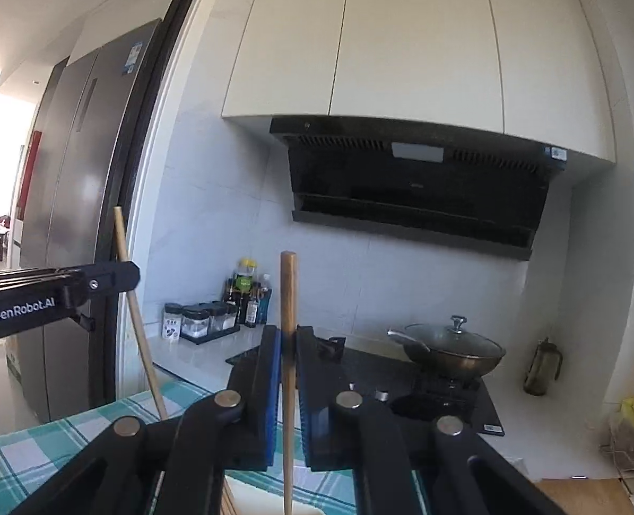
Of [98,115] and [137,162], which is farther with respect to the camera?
[98,115]

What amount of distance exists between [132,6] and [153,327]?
52.17 inches

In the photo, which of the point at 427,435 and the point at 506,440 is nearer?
the point at 427,435

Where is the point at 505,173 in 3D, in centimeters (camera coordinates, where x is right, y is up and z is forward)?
(58.6, 24.9, 86.2)

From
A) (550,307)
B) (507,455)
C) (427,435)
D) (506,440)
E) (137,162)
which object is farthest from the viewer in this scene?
(550,307)

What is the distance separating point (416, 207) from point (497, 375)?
2.292ft

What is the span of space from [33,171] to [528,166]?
2036mm

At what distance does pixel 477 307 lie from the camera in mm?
1083

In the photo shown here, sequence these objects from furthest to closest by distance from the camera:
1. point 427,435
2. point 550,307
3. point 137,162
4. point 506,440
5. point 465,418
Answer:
1. point 550,307
2. point 137,162
3. point 465,418
4. point 506,440
5. point 427,435

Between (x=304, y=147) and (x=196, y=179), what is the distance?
37.5cm

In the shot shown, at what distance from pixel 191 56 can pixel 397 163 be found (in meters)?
0.721

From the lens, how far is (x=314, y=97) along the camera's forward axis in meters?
0.892

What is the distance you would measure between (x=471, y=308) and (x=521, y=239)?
0.311 m

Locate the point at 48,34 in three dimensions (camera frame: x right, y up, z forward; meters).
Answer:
(-1.835, 1.575, 1.272)

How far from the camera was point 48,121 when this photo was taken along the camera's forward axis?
42.90 inches

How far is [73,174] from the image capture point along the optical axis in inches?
36.11

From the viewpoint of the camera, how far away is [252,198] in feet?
4.238

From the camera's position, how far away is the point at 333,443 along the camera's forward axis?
0.237 feet

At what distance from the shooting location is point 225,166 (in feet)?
3.563

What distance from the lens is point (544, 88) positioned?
26.34 inches

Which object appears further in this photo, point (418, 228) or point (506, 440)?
point (418, 228)

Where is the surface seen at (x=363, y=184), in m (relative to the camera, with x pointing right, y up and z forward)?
(0.156, 0.240, 1.065)

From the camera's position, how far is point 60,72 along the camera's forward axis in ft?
5.337
